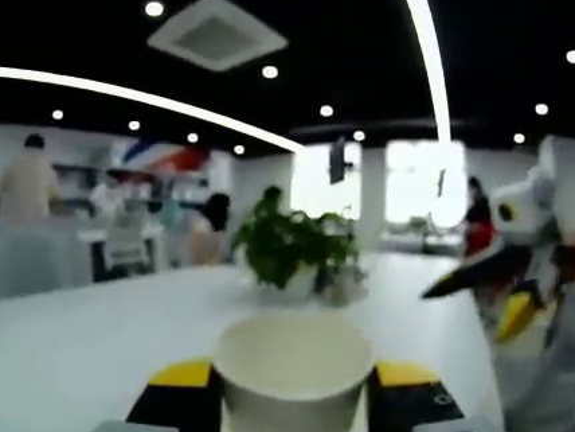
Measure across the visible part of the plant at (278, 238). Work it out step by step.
Real span ≈ 31.6 cm
Edge pixels: (244, 223), (340, 267)
Span in the image = √((340 - 244)² + (267 - 223)²) = 106 px
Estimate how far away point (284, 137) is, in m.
5.776
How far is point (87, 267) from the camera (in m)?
2.306
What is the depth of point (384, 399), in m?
0.074
